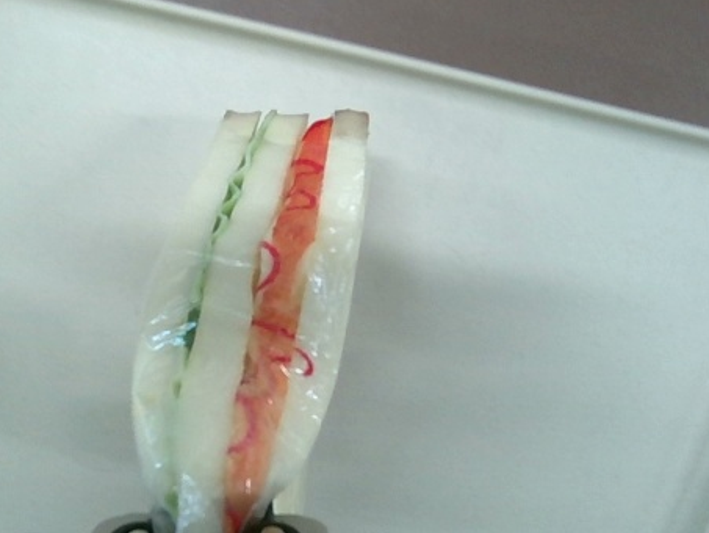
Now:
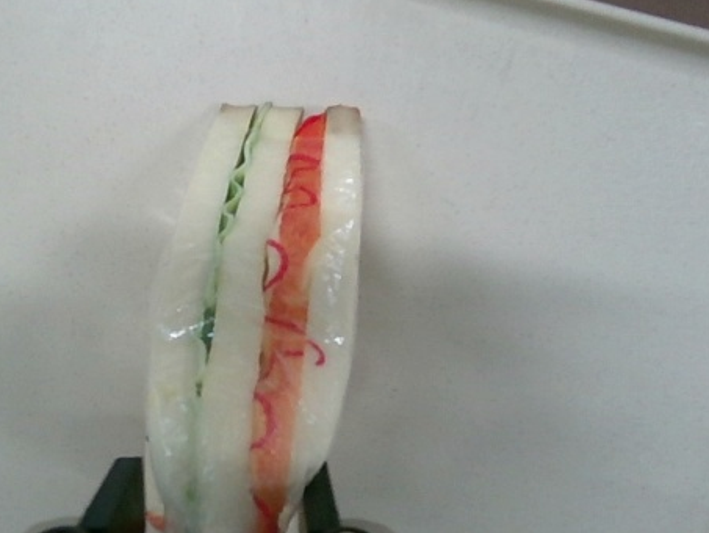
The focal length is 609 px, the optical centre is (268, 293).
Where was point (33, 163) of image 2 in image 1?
[111, 225]
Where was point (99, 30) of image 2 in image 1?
[167, 118]
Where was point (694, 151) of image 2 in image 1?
[647, 206]
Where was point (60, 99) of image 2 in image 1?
[134, 173]
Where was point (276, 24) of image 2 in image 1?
[312, 111]
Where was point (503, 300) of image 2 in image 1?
[498, 327]
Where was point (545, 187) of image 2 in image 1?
[530, 236]
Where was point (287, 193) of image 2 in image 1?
moved
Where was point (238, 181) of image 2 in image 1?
moved
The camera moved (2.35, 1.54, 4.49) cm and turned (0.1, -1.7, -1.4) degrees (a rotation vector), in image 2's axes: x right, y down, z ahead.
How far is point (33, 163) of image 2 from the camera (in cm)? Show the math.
Same point in image 1: (111, 225)
Lens distortion: small
Corrected for the turn = (111, 225) rotated by (-0.1, 1.7, 1.4) degrees = (132, 223)
Disparity in x = 132 - 33 = 99 px
Pixels from centre = 132 - 268 = -136 px
Depth = (focal length * move right - pixels from centre * move ahead) / disparity = (609 * 2.35 - (-136) * 4.49) / 99 = (1431.15 - (-610.64)) / 99 = 2041.79 / 99 = 20.6 cm
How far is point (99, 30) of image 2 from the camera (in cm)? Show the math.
Same point in image 1: (167, 118)
Lens distortion: small
Corrected for the turn = (167, 118) rotated by (-0.1, 1.7, 1.4) degrees = (190, 118)
Disparity in x = 190 - 99 = 91 px
Pixels from centre = 190 - 268 = -78 px
Depth = (focal length * move right - pixels from centre * move ahead) / disparity = (609 * 2.35 - (-78) * 4.49) / 91 = (1431.15 - (-350.22)) / 91 = 1781.37 / 91 = 19.6 cm
